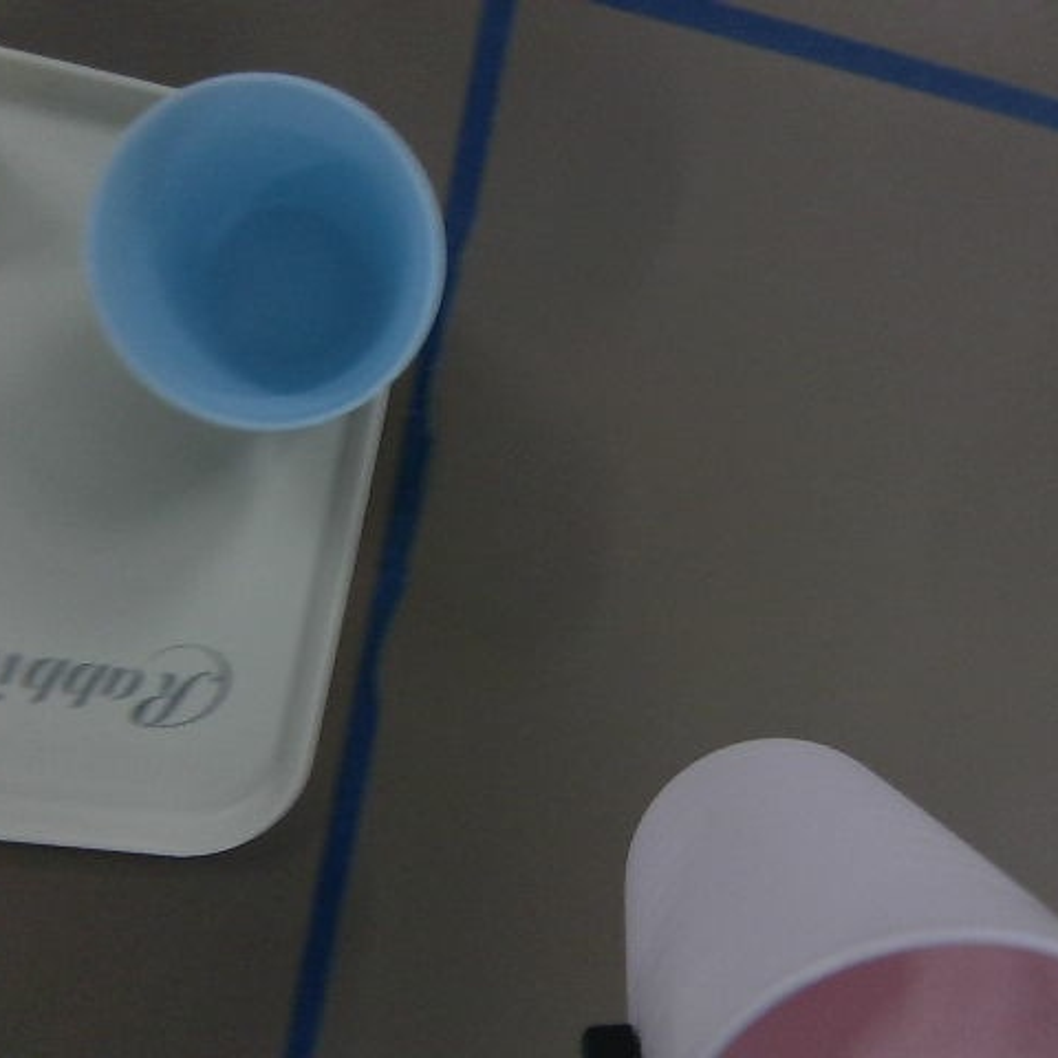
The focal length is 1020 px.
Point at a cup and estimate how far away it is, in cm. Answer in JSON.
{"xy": [265, 241], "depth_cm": 30.0}
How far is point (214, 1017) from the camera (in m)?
0.34
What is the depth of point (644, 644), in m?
0.35
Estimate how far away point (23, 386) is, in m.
0.30
